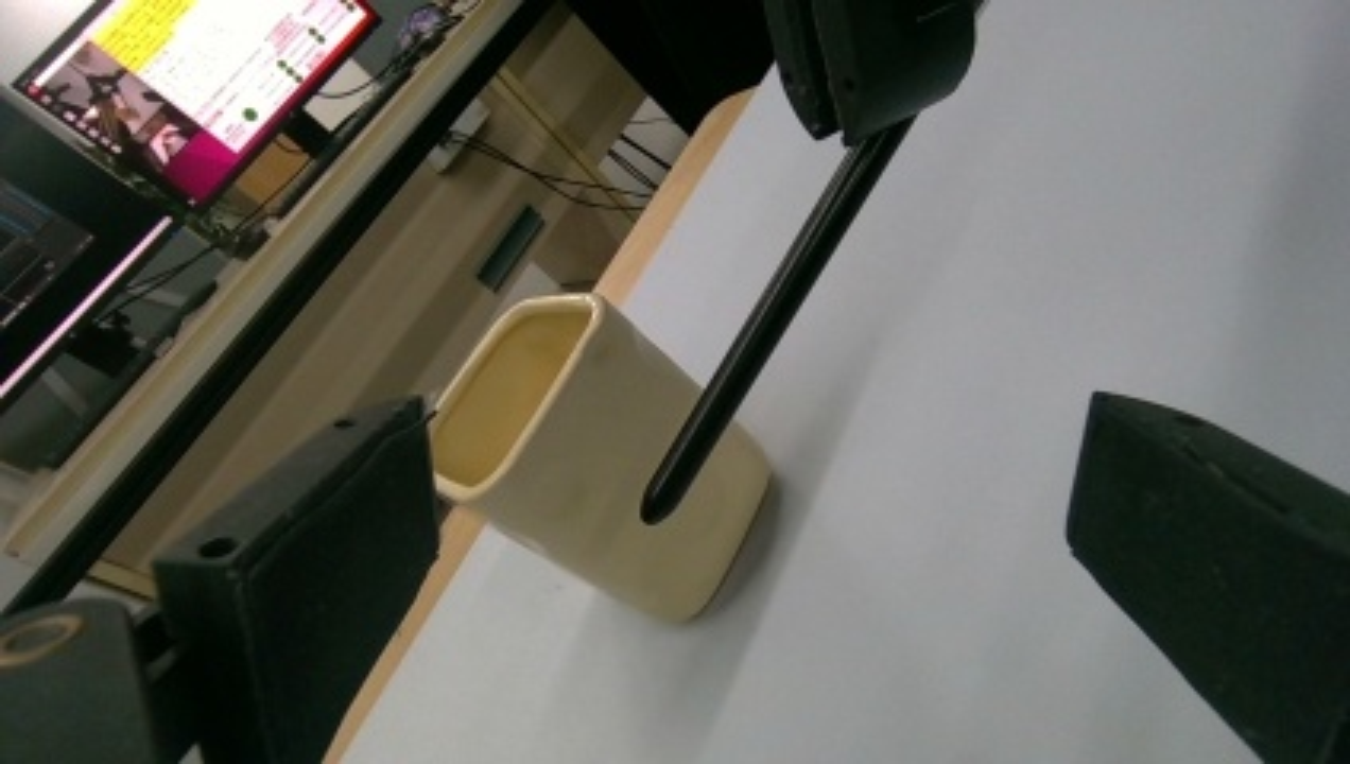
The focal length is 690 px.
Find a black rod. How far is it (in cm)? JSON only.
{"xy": [864, 163], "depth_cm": 12.4}
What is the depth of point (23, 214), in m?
1.294
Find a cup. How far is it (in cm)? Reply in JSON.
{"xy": [565, 405], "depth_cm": 21.5}
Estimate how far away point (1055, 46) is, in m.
0.336
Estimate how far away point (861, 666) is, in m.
0.215
